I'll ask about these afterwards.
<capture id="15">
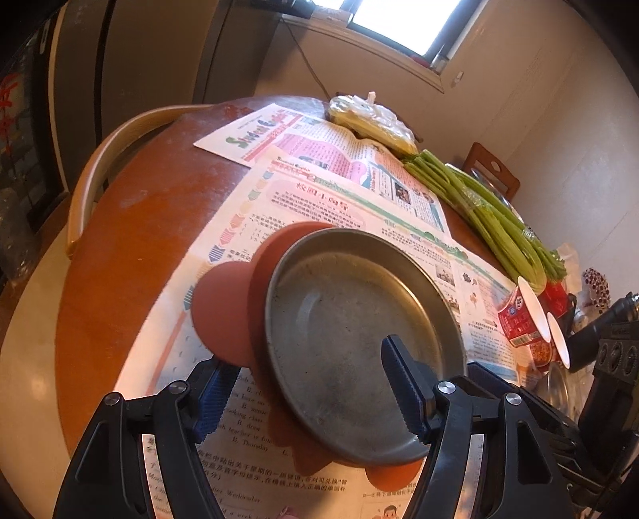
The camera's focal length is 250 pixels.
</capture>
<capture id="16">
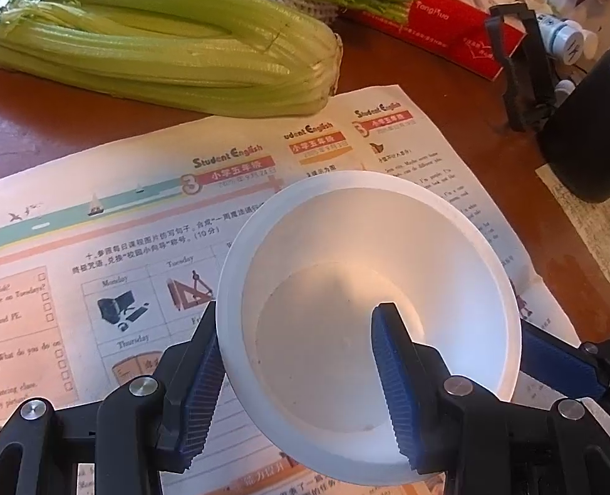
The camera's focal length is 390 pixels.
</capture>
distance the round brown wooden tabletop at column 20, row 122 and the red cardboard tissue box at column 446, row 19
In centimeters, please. That's roughly 35.1cm.
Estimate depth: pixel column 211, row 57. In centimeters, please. 19.3cm.
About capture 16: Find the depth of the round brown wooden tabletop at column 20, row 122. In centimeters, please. It's 19.2cm away.
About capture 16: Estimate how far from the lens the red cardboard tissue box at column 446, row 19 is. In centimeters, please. Estimated at 28.6cm.
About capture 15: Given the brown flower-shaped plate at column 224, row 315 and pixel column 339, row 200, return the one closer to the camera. The closer one is the brown flower-shaped plate at column 224, row 315.
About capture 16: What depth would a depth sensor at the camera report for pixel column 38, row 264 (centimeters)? 16.0cm, roughly.
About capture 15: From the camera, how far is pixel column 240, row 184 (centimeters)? It's about 22.2cm away.
